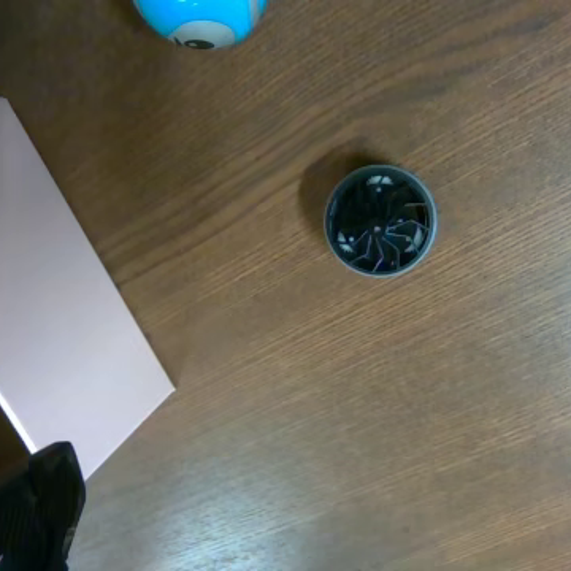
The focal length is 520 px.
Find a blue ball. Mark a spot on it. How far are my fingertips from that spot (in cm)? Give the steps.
Where the fingertips would meet: pixel (327, 472), depth ≈ 9.5 cm
Blue ball: pixel (203, 24), depth ≈ 20.6 cm
Ahead = object depth - fingertip depth = 20.6 - 9.5 = 11.1 cm
Right of the fingertips ≈ -5.0 cm
Down from the fingertips ≈ -13.9 cm
Distance = √(ahead² + right² + down²) = √(11.1² + (-5.0)² + (-13.9)²) = 18.5 cm
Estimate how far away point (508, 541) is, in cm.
30.0
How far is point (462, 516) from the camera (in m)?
0.300
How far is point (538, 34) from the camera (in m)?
0.227
